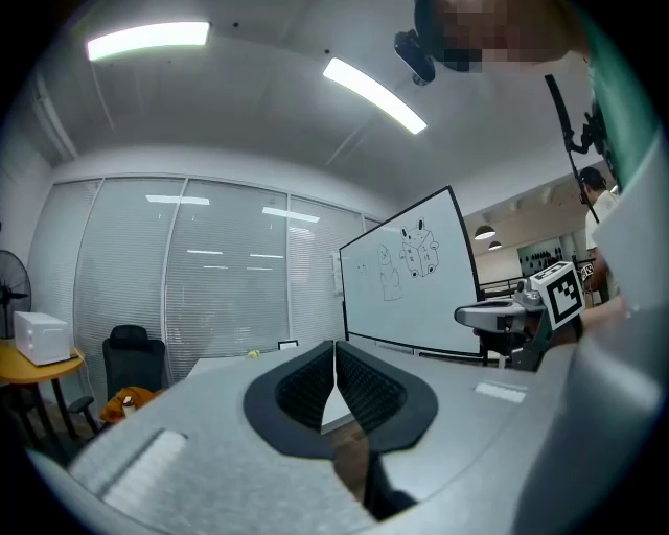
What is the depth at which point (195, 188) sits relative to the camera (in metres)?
1.193

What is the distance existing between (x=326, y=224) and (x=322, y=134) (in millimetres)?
1600

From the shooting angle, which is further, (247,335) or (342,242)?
(342,242)

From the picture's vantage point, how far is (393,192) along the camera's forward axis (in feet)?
10.202

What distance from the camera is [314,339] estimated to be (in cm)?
153.6

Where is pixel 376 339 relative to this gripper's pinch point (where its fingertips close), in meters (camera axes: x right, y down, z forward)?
(0.339, 0.554, 1.085)

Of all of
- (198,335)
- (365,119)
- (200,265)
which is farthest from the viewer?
(365,119)

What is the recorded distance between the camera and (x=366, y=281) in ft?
4.455

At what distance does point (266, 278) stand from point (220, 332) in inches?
25.04

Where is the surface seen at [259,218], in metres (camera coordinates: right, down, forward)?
(-0.772, -0.477, 1.511)

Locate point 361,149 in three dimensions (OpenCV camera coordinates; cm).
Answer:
(46.5, -200.0, 236.4)

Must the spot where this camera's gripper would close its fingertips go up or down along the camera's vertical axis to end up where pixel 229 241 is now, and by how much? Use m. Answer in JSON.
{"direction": "up", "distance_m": 0.268}

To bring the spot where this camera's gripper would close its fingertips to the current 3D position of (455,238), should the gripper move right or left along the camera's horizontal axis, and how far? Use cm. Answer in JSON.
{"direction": "right", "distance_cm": 64.4}

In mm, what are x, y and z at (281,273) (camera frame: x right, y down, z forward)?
(-523, 83, 1521)

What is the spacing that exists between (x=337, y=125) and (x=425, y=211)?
219.7 centimetres

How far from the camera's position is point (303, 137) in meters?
2.129

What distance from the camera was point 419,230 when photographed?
920mm

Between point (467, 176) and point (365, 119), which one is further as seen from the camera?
point (467, 176)

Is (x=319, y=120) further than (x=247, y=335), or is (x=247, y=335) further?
(x=319, y=120)

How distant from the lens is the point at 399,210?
3066 millimetres

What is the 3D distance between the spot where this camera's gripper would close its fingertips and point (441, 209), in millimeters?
991

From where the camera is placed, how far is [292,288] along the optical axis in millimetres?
1543

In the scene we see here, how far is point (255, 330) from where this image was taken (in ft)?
4.152

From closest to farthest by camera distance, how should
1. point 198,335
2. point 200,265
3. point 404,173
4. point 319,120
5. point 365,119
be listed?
1. point 198,335
2. point 200,265
3. point 365,119
4. point 319,120
5. point 404,173

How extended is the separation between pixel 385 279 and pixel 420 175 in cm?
284.9

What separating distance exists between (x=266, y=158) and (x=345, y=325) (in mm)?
2239

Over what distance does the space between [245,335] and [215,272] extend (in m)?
0.616
